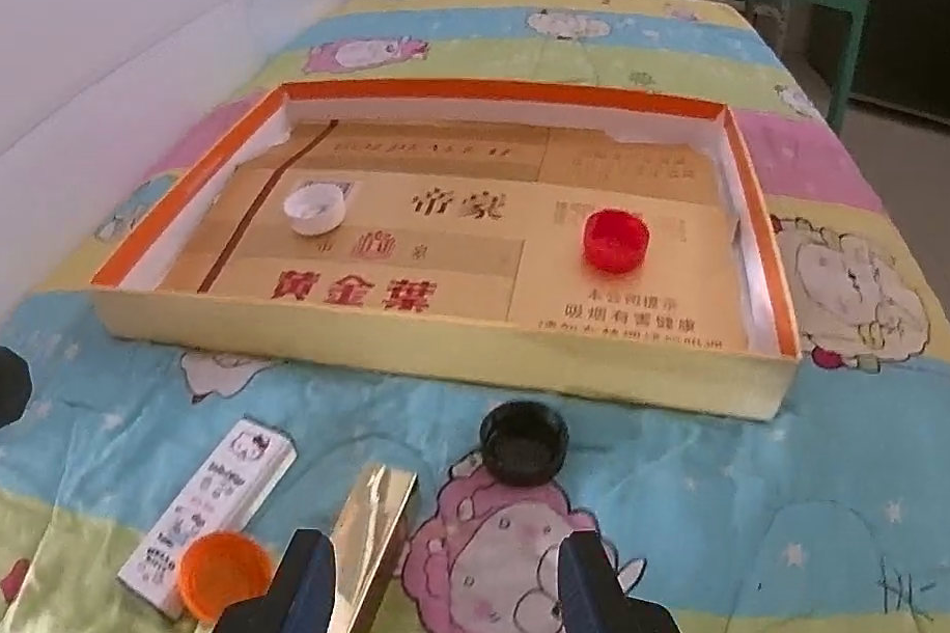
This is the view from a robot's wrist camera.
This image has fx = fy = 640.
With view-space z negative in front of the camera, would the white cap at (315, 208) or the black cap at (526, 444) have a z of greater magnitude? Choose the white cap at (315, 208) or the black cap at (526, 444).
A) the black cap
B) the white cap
B
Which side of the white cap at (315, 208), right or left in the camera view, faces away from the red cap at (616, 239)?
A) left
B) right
A
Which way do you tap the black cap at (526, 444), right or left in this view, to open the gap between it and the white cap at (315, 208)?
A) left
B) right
B
